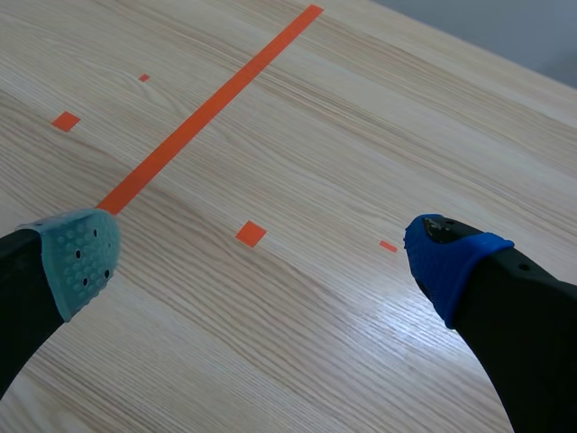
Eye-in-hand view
Prompt: the depth at the spot at column 186, row 43? Round it.
Response: 16 in

Prompt: quick q: the spot at column 507, row 22 under 20 in from the cam?
Response: No

Prompt: Say the depth of the spot at column 253, row 239. Round it.
Response: 12 in

Prompt: quick check: the spot at column 198, row 216 or the spot at column 215, row 106 closer to cam?
Response: The spot at column 198, row 216

Prompt: Guess how far the spot at column 499, row 191 is from the lens. Round it.
Response: 14 in

Prompt: Estimate the real-world distance between the spot at column 215, row 106 and the spot at column 507, row 22. Round it.
Response: 49 in

